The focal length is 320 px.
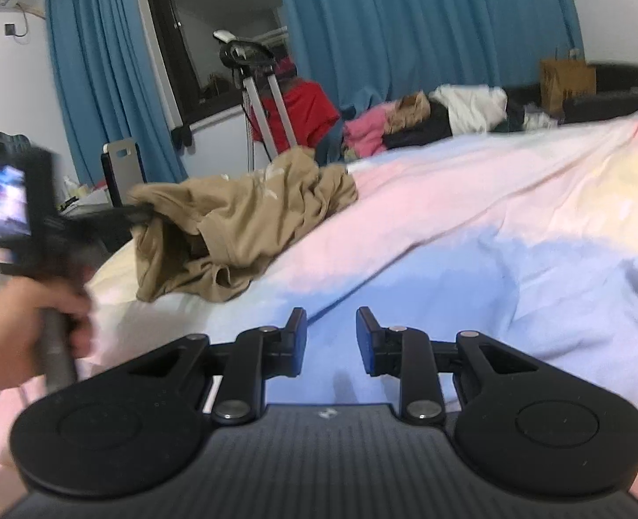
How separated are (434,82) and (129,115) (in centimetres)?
174.2

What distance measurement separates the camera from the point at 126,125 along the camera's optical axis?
165.7 cm

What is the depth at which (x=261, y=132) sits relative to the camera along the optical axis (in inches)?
46.83

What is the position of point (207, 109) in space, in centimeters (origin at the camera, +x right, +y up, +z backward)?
(-65.7, 87.3, -173.5)

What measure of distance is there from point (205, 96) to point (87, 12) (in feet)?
3.620

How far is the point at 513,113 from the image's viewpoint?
1005 millimetres

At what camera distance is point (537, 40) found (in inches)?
50.78

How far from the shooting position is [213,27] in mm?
1551

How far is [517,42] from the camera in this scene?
1316mm

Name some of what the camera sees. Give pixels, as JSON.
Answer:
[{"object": "crumpled tan garment", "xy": [235, 227]}, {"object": "bed", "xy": [500, 211]}]

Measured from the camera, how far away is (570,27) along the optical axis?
3.905ft

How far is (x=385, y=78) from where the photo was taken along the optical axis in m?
1.474

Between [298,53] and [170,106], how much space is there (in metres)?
0.854

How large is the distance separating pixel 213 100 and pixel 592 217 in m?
1.936

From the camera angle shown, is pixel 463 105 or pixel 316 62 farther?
pixel 316 62

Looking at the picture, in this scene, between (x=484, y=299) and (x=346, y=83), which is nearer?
(x=484, y=299)

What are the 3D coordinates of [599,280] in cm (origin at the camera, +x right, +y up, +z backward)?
(19.9, -1.8, -17.4)
